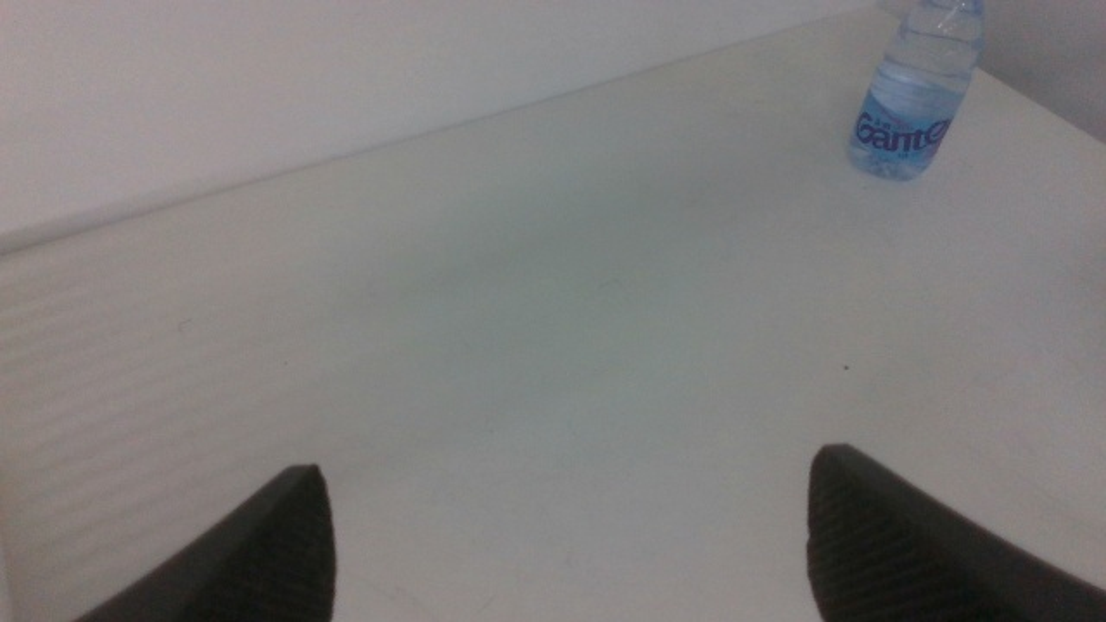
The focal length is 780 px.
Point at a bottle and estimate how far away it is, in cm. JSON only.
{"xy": [909, 104], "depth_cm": 56.3}
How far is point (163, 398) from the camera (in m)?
0.48
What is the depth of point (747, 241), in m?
0.60
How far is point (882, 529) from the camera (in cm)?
9.7
